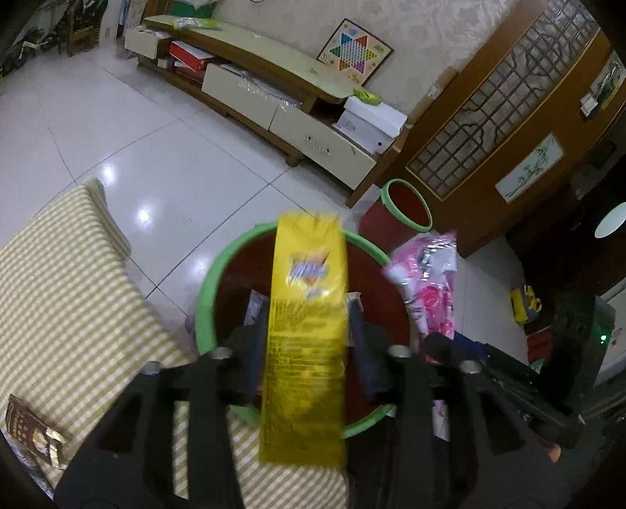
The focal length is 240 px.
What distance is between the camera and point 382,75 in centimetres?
95.9

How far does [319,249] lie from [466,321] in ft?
4.63

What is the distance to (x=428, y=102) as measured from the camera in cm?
92.2

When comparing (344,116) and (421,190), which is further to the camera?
(421,190)

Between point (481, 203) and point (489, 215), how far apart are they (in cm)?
10.8

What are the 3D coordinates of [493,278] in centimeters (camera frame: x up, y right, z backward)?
(-26.8, 149.5, -154.9)

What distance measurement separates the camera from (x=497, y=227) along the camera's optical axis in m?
1.15

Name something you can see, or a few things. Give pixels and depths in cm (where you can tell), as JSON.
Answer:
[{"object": "checked cloth", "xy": [70, 293]}, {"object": "bin", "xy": [205, 297], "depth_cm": 18.1}]

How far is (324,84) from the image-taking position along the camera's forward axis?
81.8 centimetres

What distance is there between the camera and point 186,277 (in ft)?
2.11

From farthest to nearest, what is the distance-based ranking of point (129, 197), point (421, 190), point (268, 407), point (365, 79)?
point (421, 190)
point (365, 79)
point (129, 197)
point (268, 407)

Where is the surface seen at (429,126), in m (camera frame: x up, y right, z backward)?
(0.590, 0.584, -0.989)

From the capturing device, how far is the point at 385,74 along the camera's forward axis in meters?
0.95

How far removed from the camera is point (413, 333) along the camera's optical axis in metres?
0.25

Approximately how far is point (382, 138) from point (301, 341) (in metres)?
0.96

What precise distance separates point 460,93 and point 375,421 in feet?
4.08

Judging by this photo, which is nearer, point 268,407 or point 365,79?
point 268,407

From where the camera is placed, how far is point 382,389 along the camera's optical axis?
0.07 m
